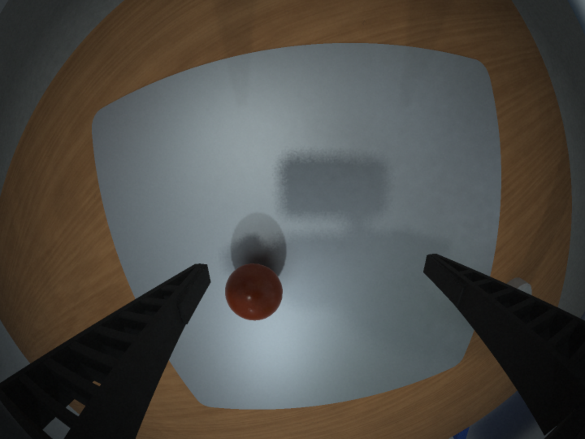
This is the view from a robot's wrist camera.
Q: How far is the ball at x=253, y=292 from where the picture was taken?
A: 142mm
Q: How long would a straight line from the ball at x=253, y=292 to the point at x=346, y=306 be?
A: 94mm
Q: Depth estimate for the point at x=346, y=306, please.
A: 191mm
